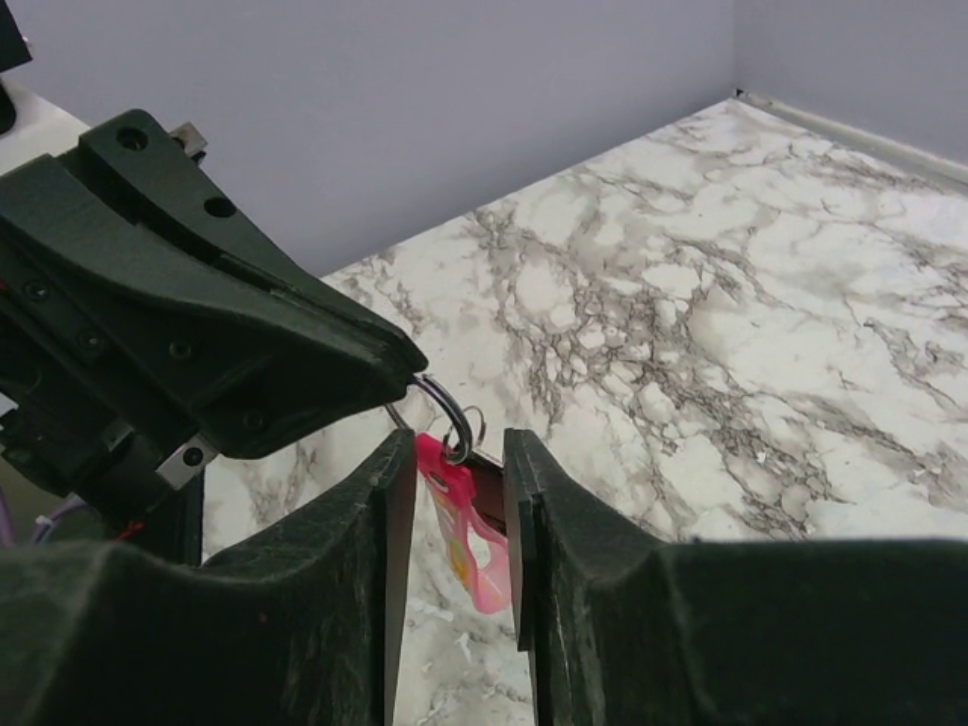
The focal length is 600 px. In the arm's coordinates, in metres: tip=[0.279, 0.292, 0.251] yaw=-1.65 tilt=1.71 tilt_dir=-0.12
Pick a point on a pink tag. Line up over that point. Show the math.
Pink tag: at (448, 483)
Spot straight below the gripper: (480, 485)
Error right in the picture ~ -0.009 m
Error up in the picture ~ 0.003 m
Picture right, in the arm's axes = (cos(yaw), sin(yaw)) = (cos(-1.65), sin(-1.65)) = (-0.079, -0.997)
Picture up, in the arm's axes = (-sin(yaw), cos(yaw)) = (0.997, -0.079)
Move = error right * picture right + error up * picture up = -0.009 * (-0.079, -0.997) + 0.003 * (0.997, -0.079) = (0.004, 0.009) m
New position = tip + move = (0.279, 0.292) + (0.004, 0.009) = (0.283, 0.301) m
Distance to move = sqrt(0.004**2 + 0.009**2) = 0.010 m
Lined up to begin with (within 0.02 m)? 0.010 < 0.02, so yes
